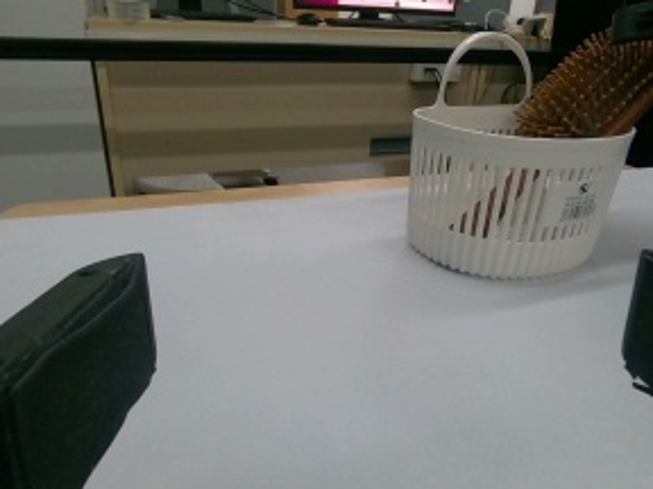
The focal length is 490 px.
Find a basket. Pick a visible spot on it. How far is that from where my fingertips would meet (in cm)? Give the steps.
Where the fingertips would meet: pixel (378, 272), depth ~ 11.4 cm
Basket: pixel (511, 193), depth ~ 30.7 cm
Ahead = object depth - fingertip depth = 30.7 - 11.4 = 19.3 cm
Right of the fingertips ~ 10.0 cm
Down from the fingertips ~ -3.7 cm
Straight-line distance = sqrt(ahead**2 + right**2 + down**2) = sqrt(19.3**2 + 10.0**2 + (-3.7)**2) = 22.0 cm
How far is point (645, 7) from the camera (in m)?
0.325
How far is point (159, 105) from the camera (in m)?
1.338
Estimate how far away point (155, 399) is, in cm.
22.4
